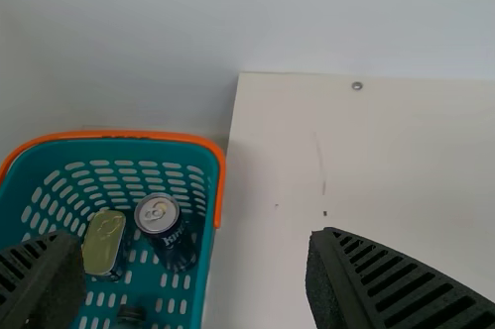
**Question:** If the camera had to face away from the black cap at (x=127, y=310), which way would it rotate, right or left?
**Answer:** right

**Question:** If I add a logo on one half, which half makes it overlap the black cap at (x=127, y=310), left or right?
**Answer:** left

